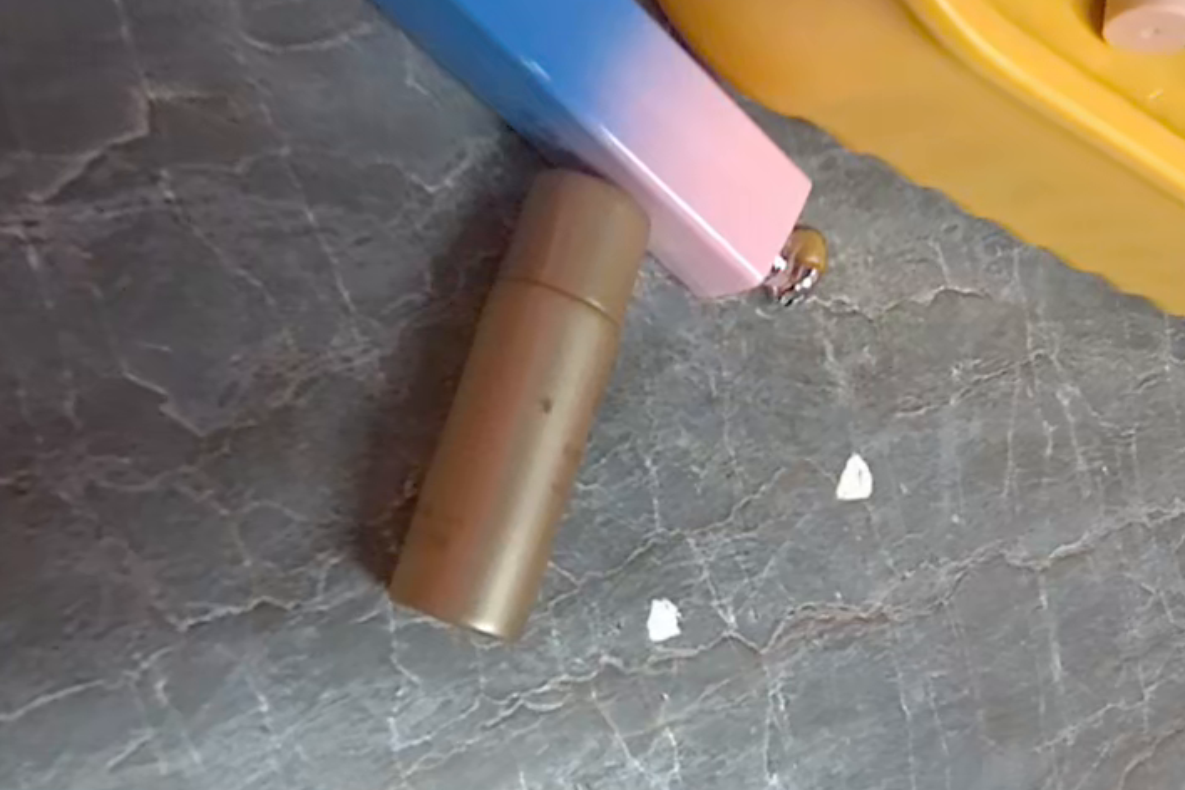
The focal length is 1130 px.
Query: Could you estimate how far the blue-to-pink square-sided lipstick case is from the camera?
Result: Around 161mm.
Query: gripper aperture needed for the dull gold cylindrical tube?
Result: About 20mm across.
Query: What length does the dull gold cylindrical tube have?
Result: I'd put the dull gold cylindrical tube at 64mm.
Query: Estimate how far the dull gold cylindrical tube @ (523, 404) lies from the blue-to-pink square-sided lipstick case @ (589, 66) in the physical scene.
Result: approx 46mm
